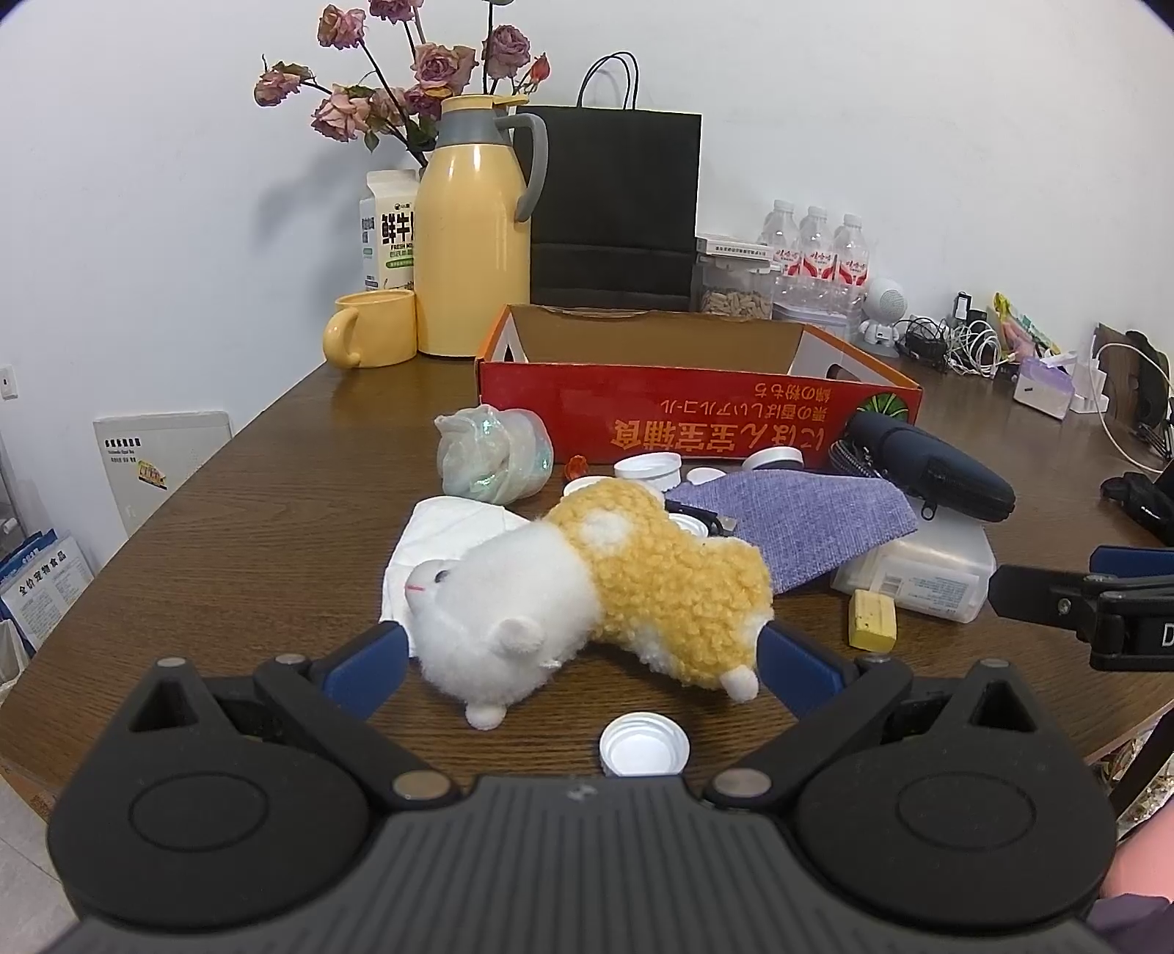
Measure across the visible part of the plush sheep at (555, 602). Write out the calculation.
Real span ≈ 12.7 cm
Opposite edges: (413, 618), (769, 580)
Span in the image = √((769 − 413)² + (618 − 580)²) = 358 px
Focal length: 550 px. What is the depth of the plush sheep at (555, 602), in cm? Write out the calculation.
Distance from the camera = focal length × real span ÷ span in the image = 550 × 12.7 ÷ 358 = 19.5 cm
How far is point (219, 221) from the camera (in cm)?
71.6
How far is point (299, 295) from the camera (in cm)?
79.5
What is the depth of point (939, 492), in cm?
23.6
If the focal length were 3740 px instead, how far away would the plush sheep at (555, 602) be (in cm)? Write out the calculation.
Distance from the camera = focal length × real span ÷ span in the image = 3740 × 12.7 ÷ 358 = 132.7 cm
